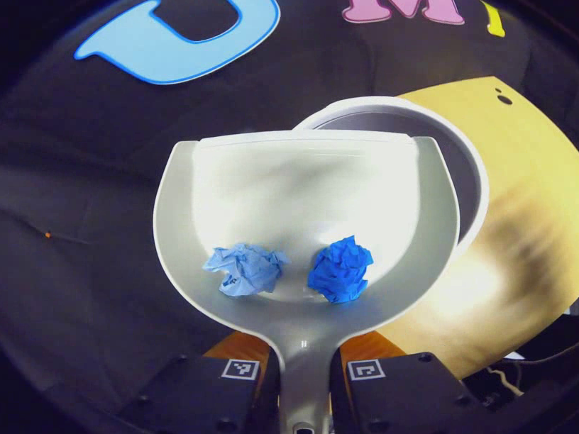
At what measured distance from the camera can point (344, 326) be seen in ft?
0.333

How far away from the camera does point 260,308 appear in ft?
0.403

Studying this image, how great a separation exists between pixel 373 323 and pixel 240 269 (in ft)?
0.267

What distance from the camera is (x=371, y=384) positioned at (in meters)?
0.053

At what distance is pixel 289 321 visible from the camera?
4.35 inches

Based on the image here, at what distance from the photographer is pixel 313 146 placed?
13.5cm

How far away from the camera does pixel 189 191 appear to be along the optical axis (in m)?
0.146

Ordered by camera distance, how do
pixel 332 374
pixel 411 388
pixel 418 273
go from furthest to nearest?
pixel 418 273
pixel 332 374
pixel 411 388

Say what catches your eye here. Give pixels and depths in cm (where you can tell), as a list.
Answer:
- wooden table (530,241)
- deeper blue paper wad (340,269): 12.2 cm
- white bin (466,164)
- pale blue paper wad (245,269): 12.7 cm

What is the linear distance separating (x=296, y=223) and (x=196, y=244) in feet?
0.222

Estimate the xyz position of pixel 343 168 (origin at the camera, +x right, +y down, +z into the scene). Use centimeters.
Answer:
(3.3, -3.5, 13.7)

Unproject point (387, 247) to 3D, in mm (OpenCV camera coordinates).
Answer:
(63, 22, 134)

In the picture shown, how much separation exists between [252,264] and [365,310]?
0.071 meters

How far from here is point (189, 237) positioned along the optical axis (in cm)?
13.8

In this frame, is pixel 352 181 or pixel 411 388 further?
pixel 352 181

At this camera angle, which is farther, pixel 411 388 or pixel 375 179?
pixel 375 179

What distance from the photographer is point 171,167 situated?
13.3cm
